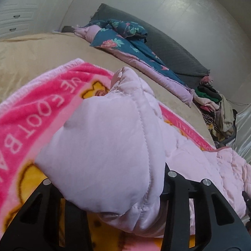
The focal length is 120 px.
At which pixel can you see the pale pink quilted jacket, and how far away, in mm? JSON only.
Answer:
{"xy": [107, 139], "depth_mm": 66}

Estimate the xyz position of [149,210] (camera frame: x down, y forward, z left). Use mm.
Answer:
(56, 63, -16)

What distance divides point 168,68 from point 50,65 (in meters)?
1.183

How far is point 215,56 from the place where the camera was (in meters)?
1.477

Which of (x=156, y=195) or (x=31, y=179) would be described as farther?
(x=31, y=179)

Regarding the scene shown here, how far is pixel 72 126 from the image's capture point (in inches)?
2.72

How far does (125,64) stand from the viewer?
948 millimetres

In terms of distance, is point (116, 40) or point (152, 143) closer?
point (152, 143)

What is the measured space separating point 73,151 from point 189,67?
2.110m

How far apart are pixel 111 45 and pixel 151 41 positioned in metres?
0.924

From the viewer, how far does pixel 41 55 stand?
1.334ft

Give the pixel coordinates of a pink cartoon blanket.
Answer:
(16, 123)

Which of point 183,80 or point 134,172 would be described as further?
point 183,80

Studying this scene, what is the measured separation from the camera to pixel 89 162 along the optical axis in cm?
5.9

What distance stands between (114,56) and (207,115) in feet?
4.752

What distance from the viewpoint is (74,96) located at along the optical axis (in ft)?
1.034

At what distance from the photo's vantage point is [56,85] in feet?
0.975

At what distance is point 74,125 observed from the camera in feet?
0.227

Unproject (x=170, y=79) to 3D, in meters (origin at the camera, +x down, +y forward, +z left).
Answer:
(-0.477, 1.114, -0.474)

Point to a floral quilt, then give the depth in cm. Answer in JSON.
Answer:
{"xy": [126, 42], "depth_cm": 99.0}

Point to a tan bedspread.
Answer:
[20, 63]

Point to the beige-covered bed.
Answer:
(10, 63)
